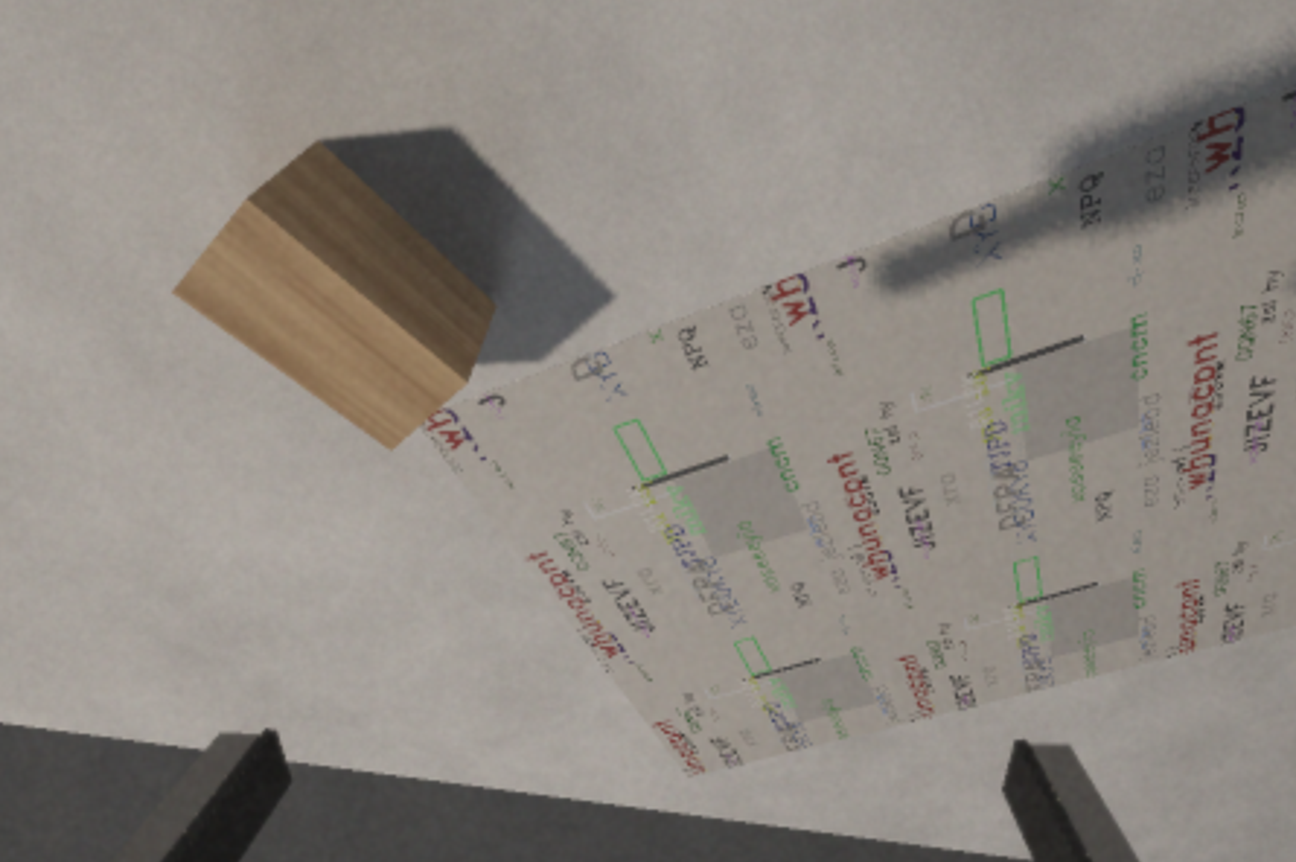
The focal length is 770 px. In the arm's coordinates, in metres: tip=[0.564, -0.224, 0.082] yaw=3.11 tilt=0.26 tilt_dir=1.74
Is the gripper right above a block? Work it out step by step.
Block: at (342, 298)
Spot straight below the gripper: (656, 305)
Error right in the image ≈ -0.063 m
Error up in the image ≈ 0.020 m
Image right, in the arm's axes = (cos(yaw), sin(yaw)) = (cos(3.11), sin(3.11)) = (-1.000, 0.032)
Image up, in the arm's axes = (-sin(yaw), cos(yaw)) = (-0.032, -1.000)
Move = error right * image right + error up * image up = -0.063 * (-1.000, 0.032) + 0.020 * (-0.032, -1.000) = (0.062, -0.022) m
Target = tip + move = (0.564, -0.224) + (0.062, -0.022) = (0.626, -0.246) m
Length of the move = sqrt(0.062^2 + (-0.022)^2) = 0.066 m
Lined up (within 0.02 m)? 0.066 >= 0.02, so no
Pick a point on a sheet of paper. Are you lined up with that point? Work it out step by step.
Sheet of paper: at (1052, 409)
Spot straight below the gripper: (656, 305)
Error right in the image ≈ 0.116 m
Error up in the image ≈ -0.033 m
Image right, in the arm's axes = (cos(yaw), sin(yaw)) = (cos(3.11), sin(3.11)) = (-1.000, 0.032)
Image up, in the arm's axes = (-sin(yaw), cos(yaw)) = (-0.032, -1.000)
Move = error right * image right + error up * image up = 0.116 * (-1.000, 0.032) + (-0.033) * (-0.032, -1.000) = (-0.115, 0.037) m
Target = tip + move = (0.564, -0.224) + (-0.115, 0.037) = (0.449, -0.187) m
Length of the move = sqrt((-0.115)^2 + 0.037^2) = 0.121 m
Lined up (within 0.02 m)? 0.121 >= 0.02, so no
